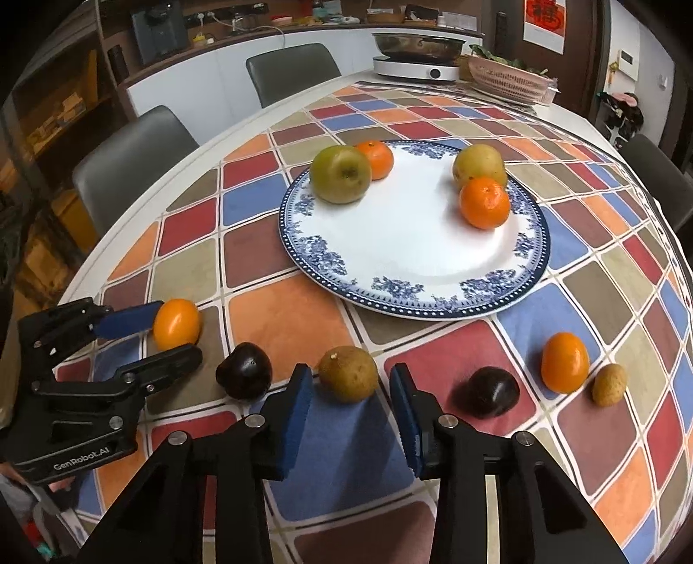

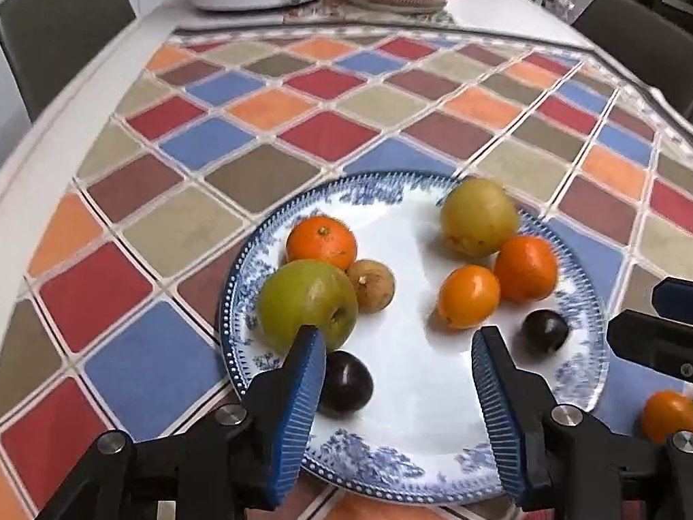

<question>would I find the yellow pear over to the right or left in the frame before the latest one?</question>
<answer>right</answer>
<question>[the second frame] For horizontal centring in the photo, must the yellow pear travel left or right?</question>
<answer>left</answer>
